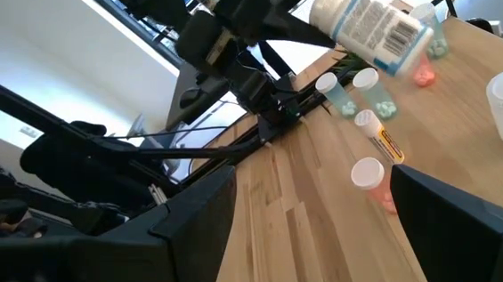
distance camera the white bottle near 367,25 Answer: 22.4cm
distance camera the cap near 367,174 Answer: 22.8cm
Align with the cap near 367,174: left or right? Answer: Right
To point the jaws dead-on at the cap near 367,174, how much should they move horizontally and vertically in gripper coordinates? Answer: 5.0cm right / 5.9cm down
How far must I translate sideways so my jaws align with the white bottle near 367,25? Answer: 4.9cm right
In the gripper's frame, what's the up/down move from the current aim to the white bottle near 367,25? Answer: 5.2cm up
